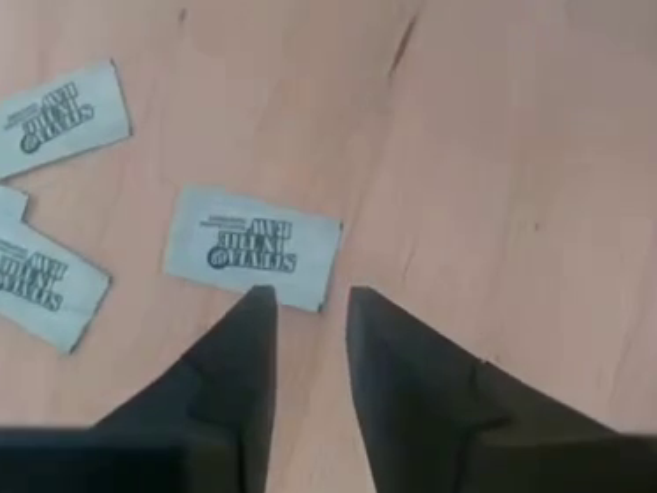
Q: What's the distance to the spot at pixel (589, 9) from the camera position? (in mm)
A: approximately 217 millimeters
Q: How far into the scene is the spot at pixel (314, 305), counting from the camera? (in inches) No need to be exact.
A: approximately 8 inches
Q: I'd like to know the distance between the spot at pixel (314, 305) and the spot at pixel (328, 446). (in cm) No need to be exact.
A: approximately 5 centimeters
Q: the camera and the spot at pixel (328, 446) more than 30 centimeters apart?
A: nope
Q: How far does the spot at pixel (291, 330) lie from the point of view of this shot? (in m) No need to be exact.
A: approximately 0.21 meters
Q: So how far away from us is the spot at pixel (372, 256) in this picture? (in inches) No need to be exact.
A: approximately 8 inches
